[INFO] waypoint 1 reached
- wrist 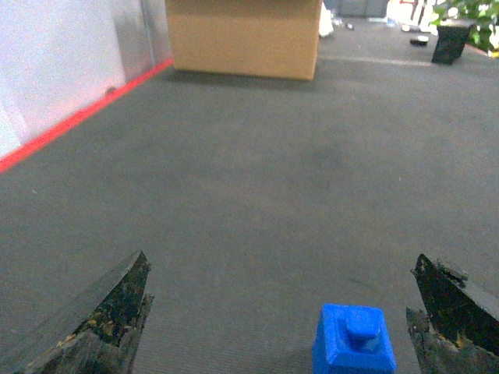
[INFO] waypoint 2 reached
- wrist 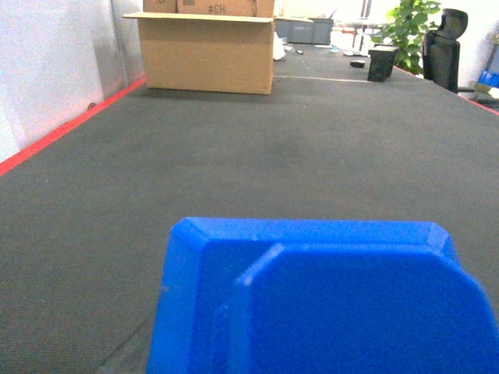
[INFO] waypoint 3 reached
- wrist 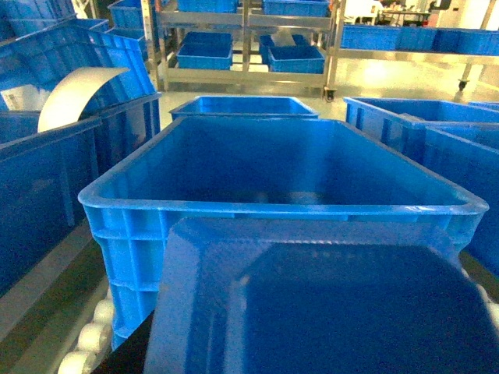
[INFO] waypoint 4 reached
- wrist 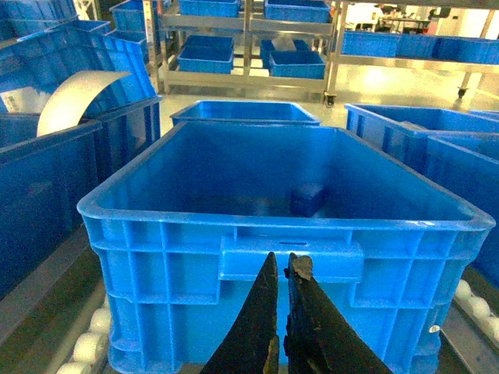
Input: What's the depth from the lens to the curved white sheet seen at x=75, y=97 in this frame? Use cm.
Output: around 53.6 cm
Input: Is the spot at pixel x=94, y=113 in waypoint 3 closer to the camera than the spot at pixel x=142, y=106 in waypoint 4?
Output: yes
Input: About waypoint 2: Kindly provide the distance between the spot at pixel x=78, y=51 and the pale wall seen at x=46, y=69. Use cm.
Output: around 15.7 cm
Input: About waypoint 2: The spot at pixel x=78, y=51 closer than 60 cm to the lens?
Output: no
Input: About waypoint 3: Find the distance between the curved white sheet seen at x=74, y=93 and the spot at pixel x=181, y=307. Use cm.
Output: around 58.4 cm
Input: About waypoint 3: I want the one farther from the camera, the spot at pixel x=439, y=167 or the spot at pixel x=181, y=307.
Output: the spot at pixel x=439, y=167
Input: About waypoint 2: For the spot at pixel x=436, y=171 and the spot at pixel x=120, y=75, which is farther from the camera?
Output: the spot at pixel x=120, y=75
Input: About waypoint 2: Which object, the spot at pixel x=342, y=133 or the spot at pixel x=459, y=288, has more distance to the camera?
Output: the spot at pixel x=342, y=133
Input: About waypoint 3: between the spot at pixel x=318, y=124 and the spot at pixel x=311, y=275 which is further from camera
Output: the spot at pixel x=318, y=124
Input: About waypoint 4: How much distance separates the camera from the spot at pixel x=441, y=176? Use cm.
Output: around 55.0 cm
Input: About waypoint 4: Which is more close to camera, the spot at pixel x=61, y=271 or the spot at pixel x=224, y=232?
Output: the spot at pixel x=224, y=232
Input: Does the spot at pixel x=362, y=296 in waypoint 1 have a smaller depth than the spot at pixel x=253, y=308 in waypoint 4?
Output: no
